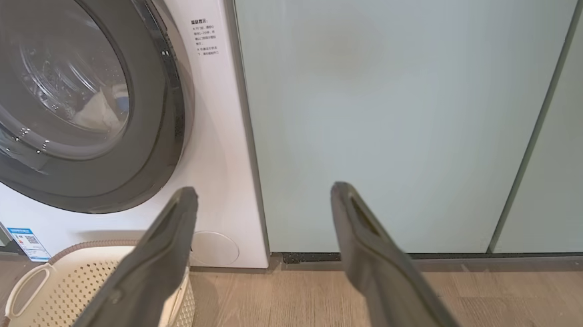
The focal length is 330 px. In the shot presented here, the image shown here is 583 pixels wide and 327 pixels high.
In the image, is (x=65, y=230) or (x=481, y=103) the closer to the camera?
(x=481, y=103)

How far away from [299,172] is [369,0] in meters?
0.271

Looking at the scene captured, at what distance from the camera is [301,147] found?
513 millimetres

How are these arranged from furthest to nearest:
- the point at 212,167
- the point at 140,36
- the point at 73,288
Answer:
the point at 73,288 → the point at 212,167 → the point at 140,36

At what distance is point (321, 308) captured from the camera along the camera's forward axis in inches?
25.59

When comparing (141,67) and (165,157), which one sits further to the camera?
(165,157)

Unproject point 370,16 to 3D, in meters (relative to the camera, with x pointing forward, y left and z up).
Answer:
(0.401, -0.096, 0.180)

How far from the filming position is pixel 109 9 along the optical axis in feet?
1.211

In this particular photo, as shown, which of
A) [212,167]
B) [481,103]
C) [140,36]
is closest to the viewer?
[140,36]

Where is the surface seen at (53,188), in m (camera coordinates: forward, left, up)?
(0.549, 0.424, -0.046)

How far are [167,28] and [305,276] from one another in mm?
550

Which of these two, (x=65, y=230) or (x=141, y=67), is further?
(x=65, y=230)

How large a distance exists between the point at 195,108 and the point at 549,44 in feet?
1.562

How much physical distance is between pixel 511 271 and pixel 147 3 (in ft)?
2.694

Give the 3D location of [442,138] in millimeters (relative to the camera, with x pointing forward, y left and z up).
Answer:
(501, -222, 37)

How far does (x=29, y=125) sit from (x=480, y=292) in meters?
0.902

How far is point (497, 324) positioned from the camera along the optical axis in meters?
0.617

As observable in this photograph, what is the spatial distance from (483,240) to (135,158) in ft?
2.040

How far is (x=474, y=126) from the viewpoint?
19.27 inches

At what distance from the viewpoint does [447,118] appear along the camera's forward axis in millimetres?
482

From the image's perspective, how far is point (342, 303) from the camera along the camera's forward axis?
2.161ft

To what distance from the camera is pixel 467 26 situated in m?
0.410

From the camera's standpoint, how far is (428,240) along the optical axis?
626mm
